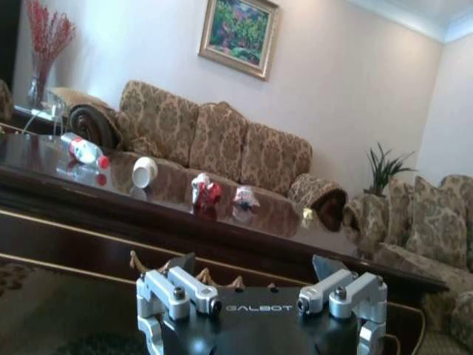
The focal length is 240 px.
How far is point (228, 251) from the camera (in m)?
0.787
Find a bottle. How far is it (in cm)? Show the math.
Location: (81, 149)
Opposite edges: (61, 139), (109, 164)
Size in pixels = √((109 − 61)² + (164 − 139)²) = 54 px
Actual size ≈ 21.1 cm
Depth = focal length × actual size / size in pixels = 240 × 21.1 / 54 = 93.8 cm
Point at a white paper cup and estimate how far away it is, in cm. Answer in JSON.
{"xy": [145, 169], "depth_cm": 82.6}
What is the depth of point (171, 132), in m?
2.516
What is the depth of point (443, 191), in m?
1.803
